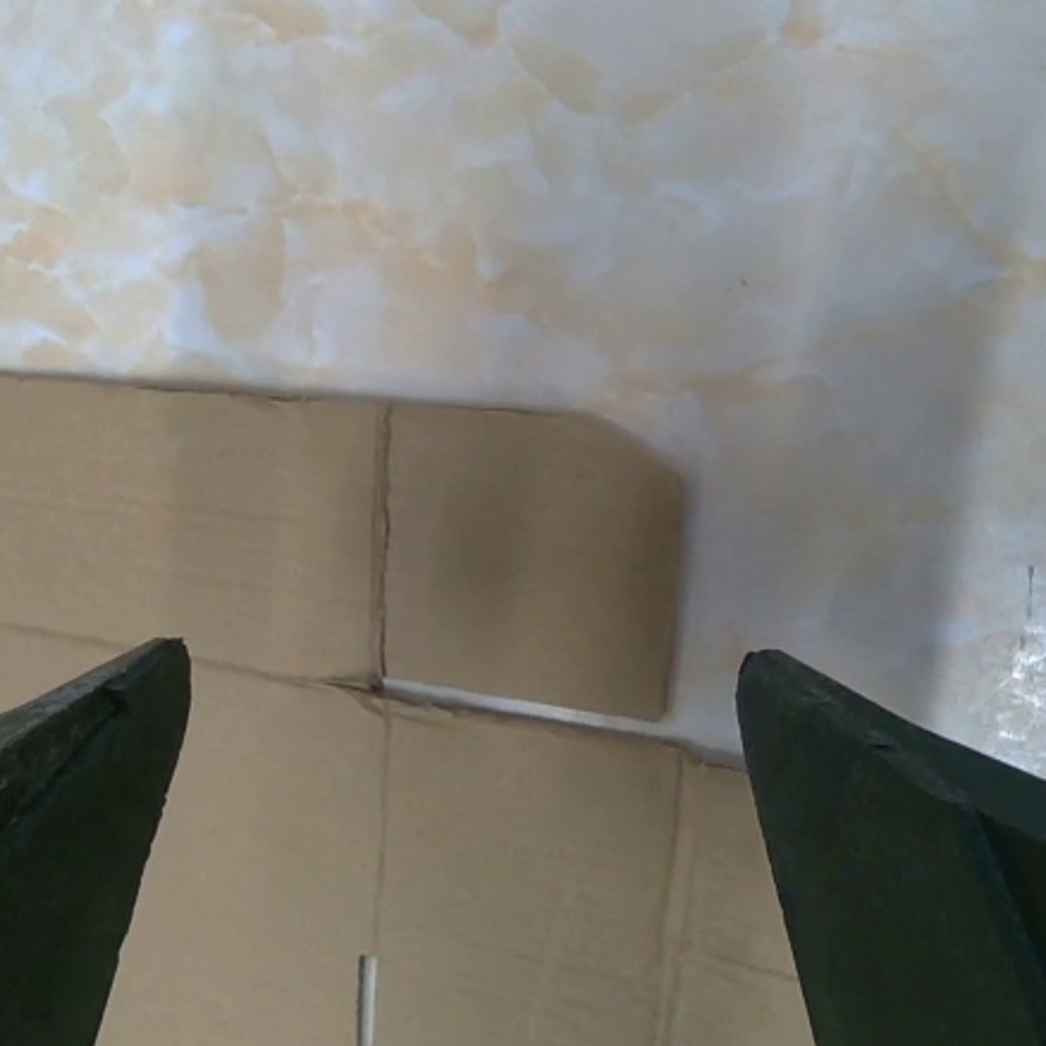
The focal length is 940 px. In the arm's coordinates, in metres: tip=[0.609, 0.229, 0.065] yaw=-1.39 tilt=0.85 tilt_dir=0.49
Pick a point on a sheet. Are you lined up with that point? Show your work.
Sheet: pixel (500, 923)
Where the gripper would land if lowered straight down: (515, 637)
Offset right in the image: about -0.004 m
Offset up in the image: about -0.061 m
Image right, in the arm's axes = (cos(yaw), sin(yaw)) = (cos(-1.39), sin(-1.39)) = (0.180, -0.984)
Image up, in the arm's axes = (-sin(yaw), cos(yaw)) = (0.984, 0.180)
Move = offset right * image right + offset up * image up = -0.004 * (0.180, -0.984) + (-0.061) * (0.984, 0.180) = (-0.061, -0.007) m
Goal = tip + move = (0.609, 0.229) + (-0.061, -0.007) = (0.548, 0.222) m
Distance to move = sqrt((-0.061)^2 + (-0.007)^2) = 0.061 m
Lined up (within 0.02 m)? 0.061 >= 0.02, so no
